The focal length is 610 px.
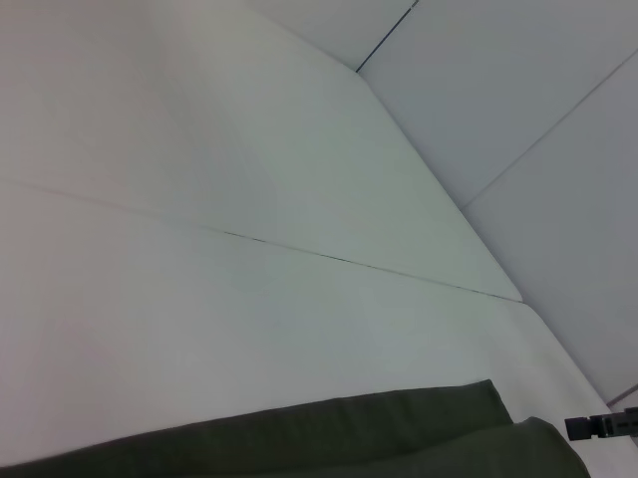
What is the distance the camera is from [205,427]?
33.3 centimetres

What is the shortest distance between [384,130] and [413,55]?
0.19 metres

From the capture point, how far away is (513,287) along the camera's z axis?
0.95 meters

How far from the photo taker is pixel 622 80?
0.90 m

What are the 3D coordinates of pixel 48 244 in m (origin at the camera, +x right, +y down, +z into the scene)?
(-0.151, 0.001, 0.351)

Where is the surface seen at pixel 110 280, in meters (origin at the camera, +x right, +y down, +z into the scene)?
(-0.121, 0.023, 0.364)

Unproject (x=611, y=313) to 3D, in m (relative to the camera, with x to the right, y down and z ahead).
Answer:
(0.421, 0.100, 0.864)

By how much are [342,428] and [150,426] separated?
5.85 inches

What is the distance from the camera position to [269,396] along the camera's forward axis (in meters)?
0.39

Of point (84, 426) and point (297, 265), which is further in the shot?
point (297, 265)

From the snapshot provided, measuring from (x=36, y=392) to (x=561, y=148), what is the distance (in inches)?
34.05

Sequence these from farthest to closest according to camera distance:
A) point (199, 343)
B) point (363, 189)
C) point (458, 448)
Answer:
point (363, 189) → point (458, 448) → point (199, 343)

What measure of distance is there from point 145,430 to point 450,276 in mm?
544

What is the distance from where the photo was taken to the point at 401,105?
116.2 centimetres

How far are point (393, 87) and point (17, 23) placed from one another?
0.80 meters

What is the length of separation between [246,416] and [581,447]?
0.48 metres

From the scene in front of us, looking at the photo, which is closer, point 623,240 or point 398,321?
point 398,321

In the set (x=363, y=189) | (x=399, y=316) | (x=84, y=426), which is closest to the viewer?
(x=84, y=426)

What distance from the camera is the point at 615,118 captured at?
0.90 m

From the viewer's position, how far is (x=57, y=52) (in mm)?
507

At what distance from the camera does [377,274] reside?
63.3 centimetres

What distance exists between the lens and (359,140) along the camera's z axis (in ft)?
3.03

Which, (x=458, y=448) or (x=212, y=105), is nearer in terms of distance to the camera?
(x=458, y=448)
